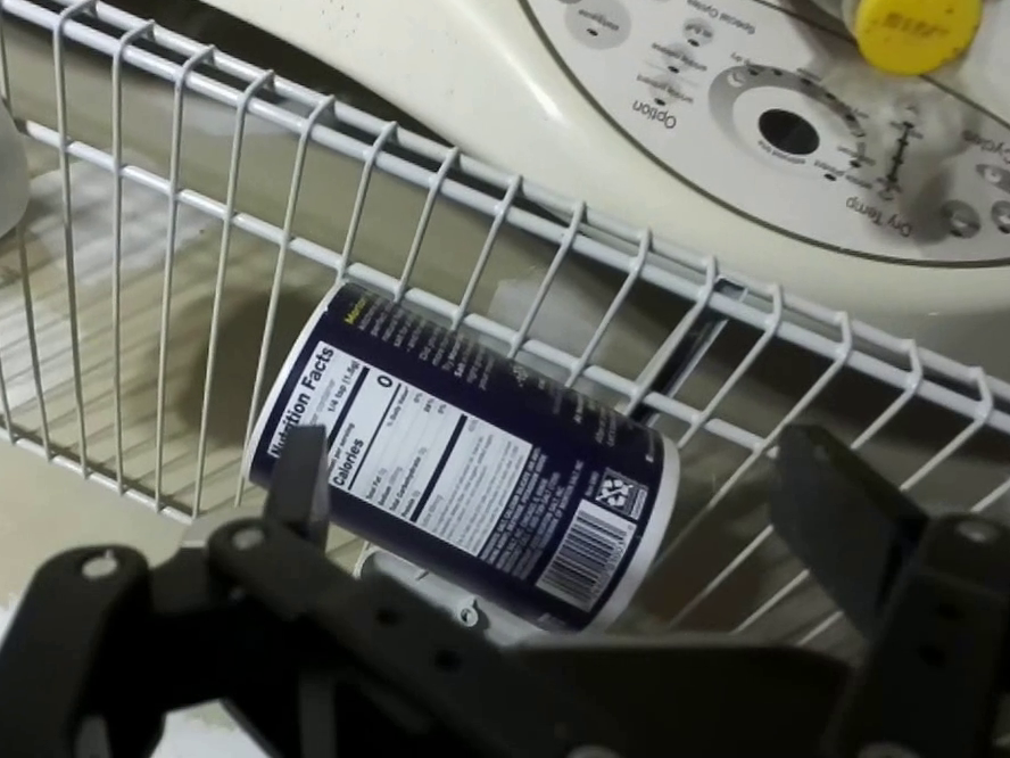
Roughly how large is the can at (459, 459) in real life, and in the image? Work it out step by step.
Physical size ~ 13.6 cm
Opposite edges: (281, 370), (653, 556)
Apparent size = sqrt((653 - 281)**2 + (556 - 370)**2) = 416 px
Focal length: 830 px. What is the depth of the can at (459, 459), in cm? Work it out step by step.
Distance from the camera = focal length * physical size / apparent size = 830 * 13.6 / 416 = 27.1 cm
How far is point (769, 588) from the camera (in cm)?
36.8
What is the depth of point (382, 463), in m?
0.28
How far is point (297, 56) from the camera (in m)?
0.55
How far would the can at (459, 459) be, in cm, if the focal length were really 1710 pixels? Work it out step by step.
Distance from the camera = focal length * physical size / apparent size = 1710 * 13.6 / 416 = 55.9 cm
